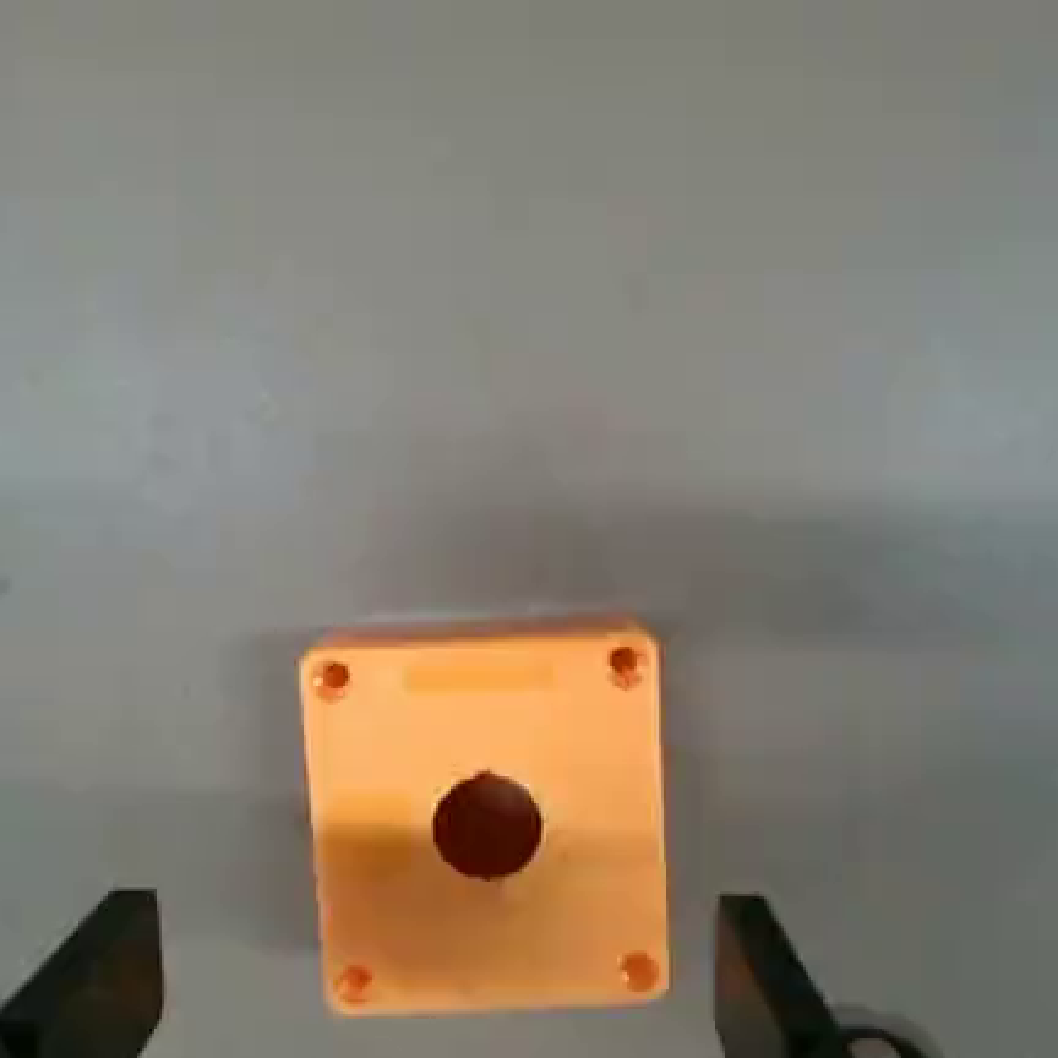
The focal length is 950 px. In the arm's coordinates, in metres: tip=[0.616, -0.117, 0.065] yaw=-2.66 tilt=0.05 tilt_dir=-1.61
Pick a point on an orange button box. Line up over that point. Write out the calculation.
Orange button box: pixel (486, 811)
Going straight down, the gripper lands at: (452, 830)
Error right in the picture ≈ 0.008 m
Error up in the picture ≈ 0.002 m
Picture right, in the arm's axes = (cos(yaw), sin(yaw)) = (cos(-2.66), sin(-2.66)) = (-0.886, -0.463)
Picture up, in the arm's axes = (-sin(yaw), cos(yaw)) = (0.463, -0.886)
Move = error right · picture right + error up · picture up = 0.008 · (-0.886, -0.463) + 0.002 · (0.463, -0.886) = (-0.006, -0.005) m
New position = tip + move = (0.616, -0.117) + (-0.006, -0.005) = (0.610, -0.122) m
Length of the move = √((-0.006)² + (-0.005)²) = 0.008 m
Lined up before the move (within 0.02 m)? 0.008 < 0.02, so yes
